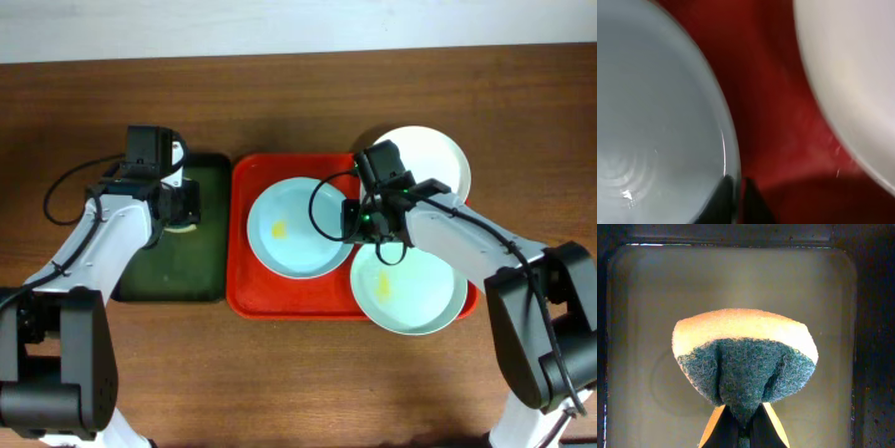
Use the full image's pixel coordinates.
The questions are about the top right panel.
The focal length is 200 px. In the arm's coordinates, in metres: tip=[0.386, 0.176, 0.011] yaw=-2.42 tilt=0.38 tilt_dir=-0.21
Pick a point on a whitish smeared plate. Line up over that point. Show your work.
Whitish smeared plate: at (876, 81)
Spot straight below the gripper: (743, 172)
Error right in the picture ≈ 0.058 m
Error up in the picture ≈ 0.049 m
Picture right, in the arm's axes = (cos(yaw), sin(yaw)) = (cos(-2.42), sin(-2.42)) = (-0.751, -0.661)
Picture up, in the arm's axes = (-sin(yaw), cos(yaw)) = (0.661, -0.751)
Move = error right · picture right + error up · picture up = 0.058 · (-0.751, -0.661) + 0.049 · (0.661, -0.751) = (-0.011, -0.075) m
Goal = tip + move = (0.386, 0.176) + (-0.011, -0.075) = (0.375, 0.101) m
Length of the move = √((-0.011)² + (-0.075)²) = 0.076 m
Lined up to begin with (within 0.02 m)? 0.076 ≥ 0.02, so no
